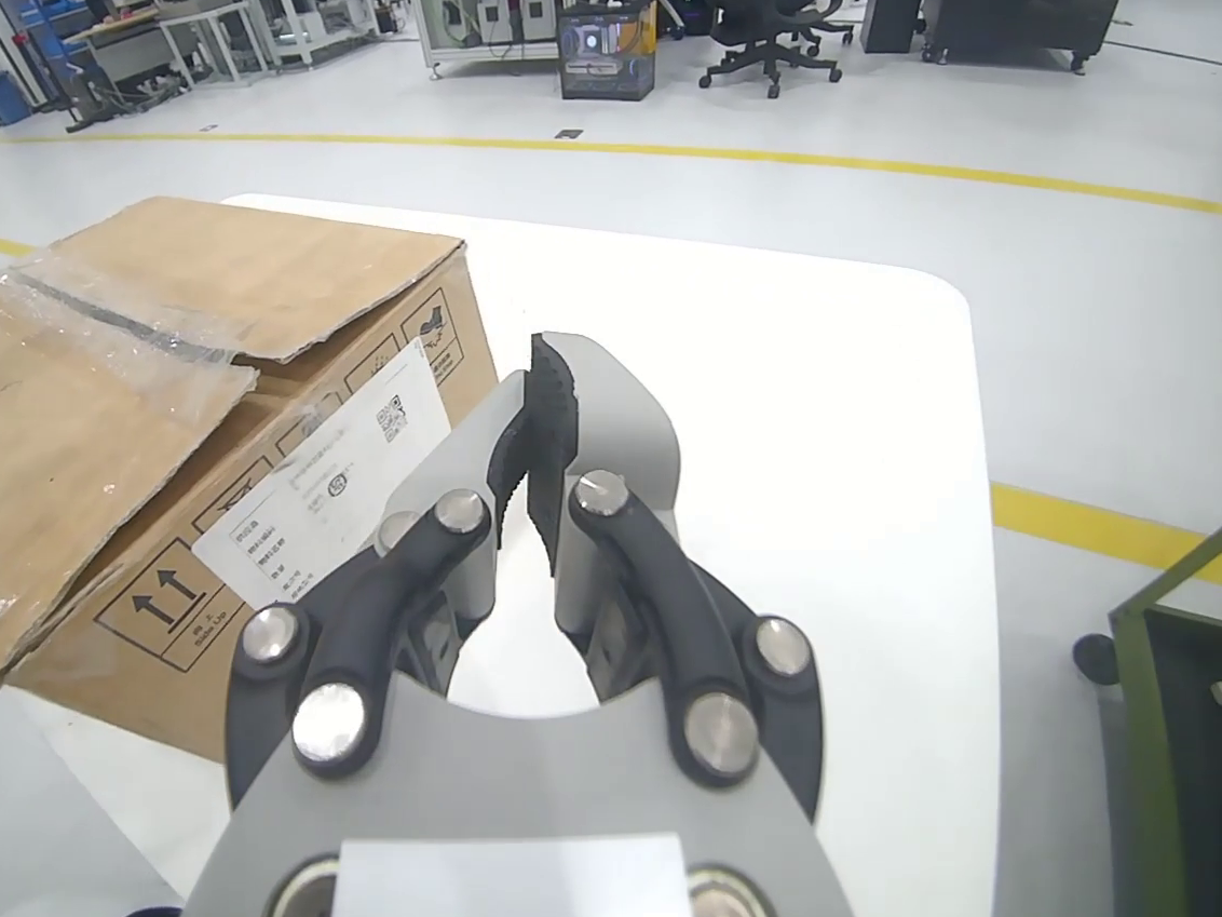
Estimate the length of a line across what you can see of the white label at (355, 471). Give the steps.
True span ≈ 12.7 cm
Opposite edges: (231, 587), (438, 394)
Apparent span = √((438 − 231)² + (587 − 394)²) = 283 px
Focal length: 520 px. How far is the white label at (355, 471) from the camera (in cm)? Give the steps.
Depth = focal length × true span ÷ apparent span = 520 × 12.7 ÷ 283 = 23.3 cm
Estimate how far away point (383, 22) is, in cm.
482.3
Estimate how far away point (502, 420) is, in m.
0.112
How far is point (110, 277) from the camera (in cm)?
27.7
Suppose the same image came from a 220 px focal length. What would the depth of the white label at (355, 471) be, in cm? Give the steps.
Depth = focal length × true span ÷ apparent span = 220 × 12.7 ÷ 283 = 9.9 cm
